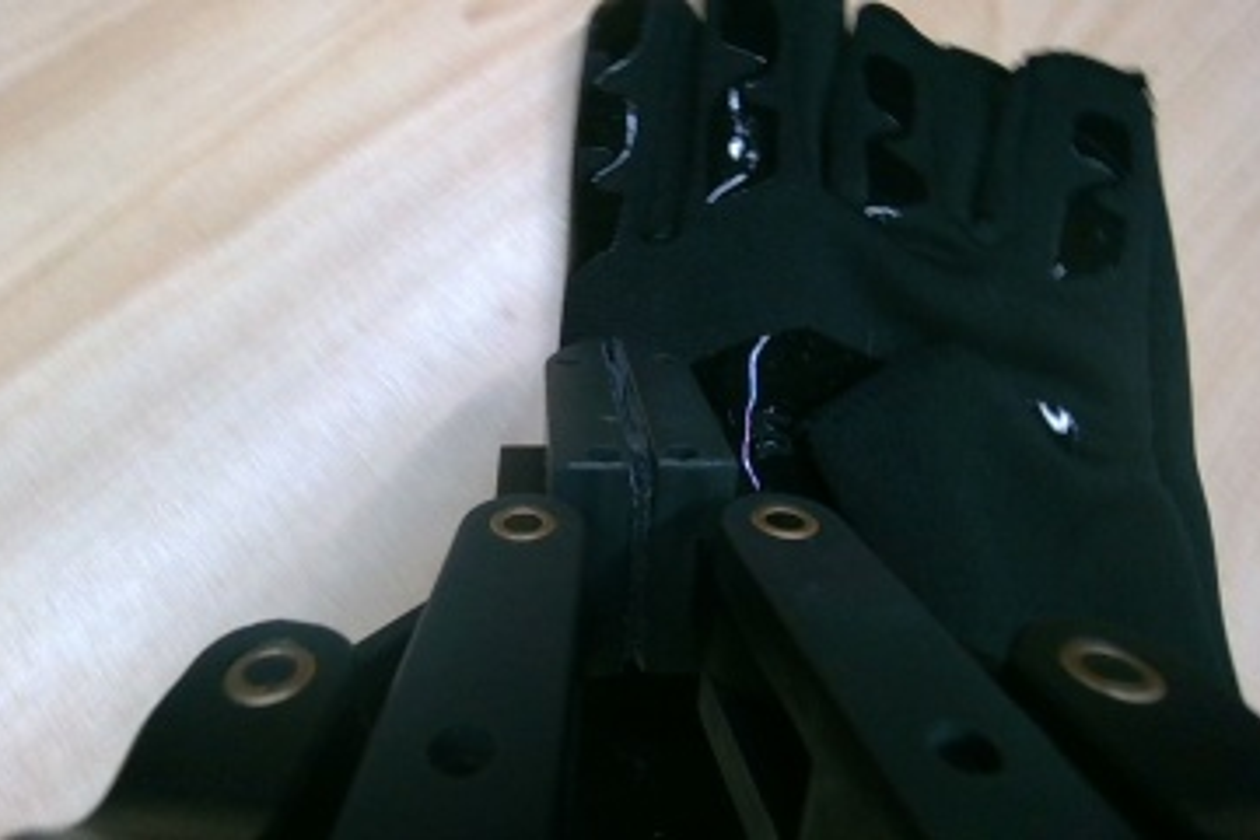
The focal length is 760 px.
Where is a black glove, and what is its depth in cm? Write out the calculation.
Position in the image: (873, 229)
Opposite edges: (568, 295), (1184, 359)
Span in the image = √((1184 - 568)² + (359 - 295)²) = 619 px
True span ≈ 10.6 cm
Depth = focal length × true span / span in the image = 760 × 10.6 / 619 = 13.0 cm
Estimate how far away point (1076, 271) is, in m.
0.132
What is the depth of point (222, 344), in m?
0.118
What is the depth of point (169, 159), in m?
0.128
